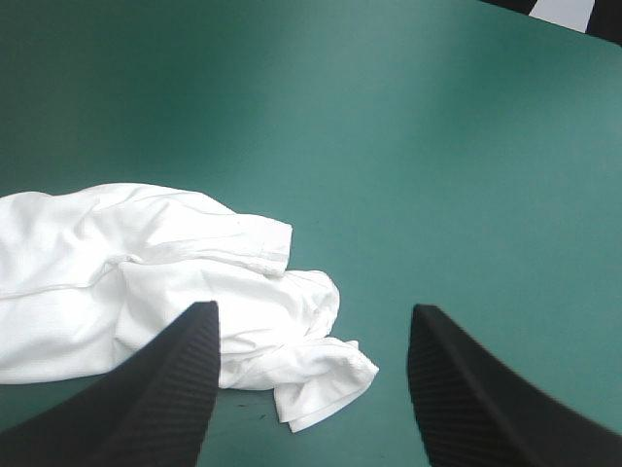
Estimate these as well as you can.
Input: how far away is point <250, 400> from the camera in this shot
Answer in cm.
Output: ~40.1 centimetres
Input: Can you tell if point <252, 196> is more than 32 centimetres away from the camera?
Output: yes
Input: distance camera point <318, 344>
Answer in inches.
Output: ~16.1 inches
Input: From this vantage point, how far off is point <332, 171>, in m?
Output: ~0.500 metres
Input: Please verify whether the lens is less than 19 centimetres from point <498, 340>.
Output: no
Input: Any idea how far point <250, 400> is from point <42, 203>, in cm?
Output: ~25.7 centimetres
